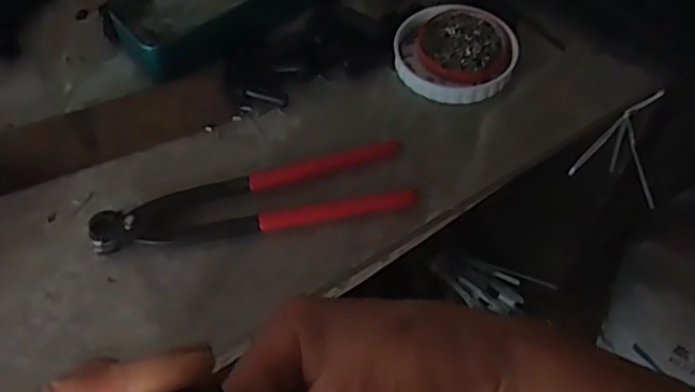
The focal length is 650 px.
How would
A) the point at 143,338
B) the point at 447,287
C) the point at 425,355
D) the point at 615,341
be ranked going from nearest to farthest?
1. the point at 425,355
2. the point at 143,338
3. the point at 615,341
4. the point at 447,287

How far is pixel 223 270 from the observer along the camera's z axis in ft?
1.283

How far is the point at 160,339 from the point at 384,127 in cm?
20.8

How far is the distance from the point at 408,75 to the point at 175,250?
21.3 cm

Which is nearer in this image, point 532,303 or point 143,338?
point 143,338

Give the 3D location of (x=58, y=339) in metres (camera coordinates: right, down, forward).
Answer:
(-0.163, 0.081, 0.371)

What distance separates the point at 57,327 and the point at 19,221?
8.7 cm

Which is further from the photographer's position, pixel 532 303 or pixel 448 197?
pixel 532 303

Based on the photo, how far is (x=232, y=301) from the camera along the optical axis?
383mm

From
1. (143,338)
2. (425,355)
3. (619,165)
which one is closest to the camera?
(425,355)

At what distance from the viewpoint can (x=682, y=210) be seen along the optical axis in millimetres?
1132

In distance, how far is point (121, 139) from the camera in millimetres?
453

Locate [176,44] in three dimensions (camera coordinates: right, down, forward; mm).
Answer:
(-122, -108, 471)

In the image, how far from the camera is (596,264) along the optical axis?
1.037 meters

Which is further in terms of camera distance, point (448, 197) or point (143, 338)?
point (448, 197)

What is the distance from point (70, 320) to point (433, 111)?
0.276 m

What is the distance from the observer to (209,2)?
49.9 centimetres

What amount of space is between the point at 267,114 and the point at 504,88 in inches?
6.87

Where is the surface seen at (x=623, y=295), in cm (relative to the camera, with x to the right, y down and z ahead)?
(45.1, 16.3, 105.9)

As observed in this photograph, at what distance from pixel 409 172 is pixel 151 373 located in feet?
0.860

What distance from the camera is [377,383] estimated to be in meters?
0.237

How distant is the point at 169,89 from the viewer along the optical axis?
0.457 meters

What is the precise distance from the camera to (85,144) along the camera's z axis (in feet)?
1.462
